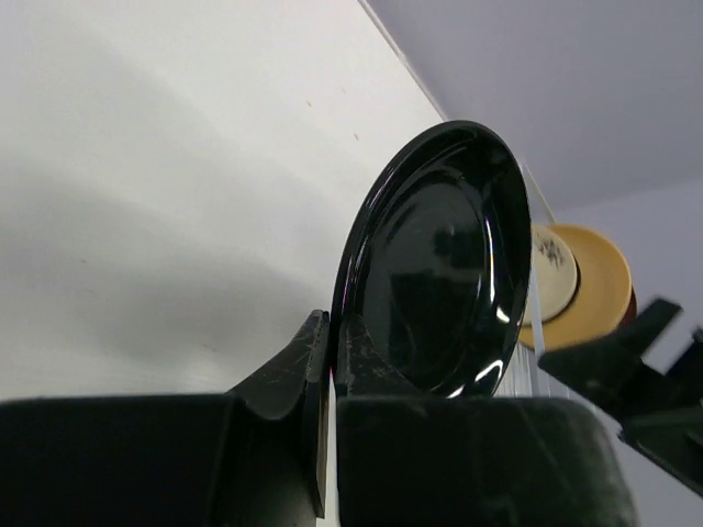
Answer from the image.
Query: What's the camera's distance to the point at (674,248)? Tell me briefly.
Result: Depth: 83.0 centimetres.
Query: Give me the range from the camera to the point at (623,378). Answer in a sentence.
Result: It's roughly 31.6 centimetres from the lens.
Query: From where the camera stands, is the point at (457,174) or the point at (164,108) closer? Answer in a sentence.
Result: That's the point at (457,174).
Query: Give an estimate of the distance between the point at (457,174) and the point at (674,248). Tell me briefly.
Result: Estimated: 85.8 centimetres.
